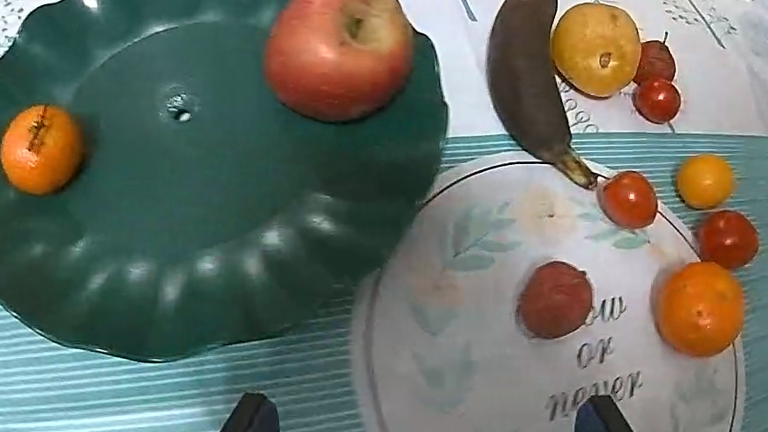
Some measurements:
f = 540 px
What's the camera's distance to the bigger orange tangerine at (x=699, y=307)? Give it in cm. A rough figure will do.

22 centimetres.

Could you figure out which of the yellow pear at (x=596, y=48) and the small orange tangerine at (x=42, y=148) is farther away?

The yellow pear.

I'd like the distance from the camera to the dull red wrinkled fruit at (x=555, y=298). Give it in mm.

214 millimetres.

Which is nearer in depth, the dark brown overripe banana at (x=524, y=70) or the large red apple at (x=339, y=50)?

The large red apple.

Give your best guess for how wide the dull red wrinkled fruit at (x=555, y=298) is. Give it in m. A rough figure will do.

0.03 metres.

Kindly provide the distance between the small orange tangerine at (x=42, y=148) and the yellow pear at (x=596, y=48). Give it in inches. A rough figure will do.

11 inches.

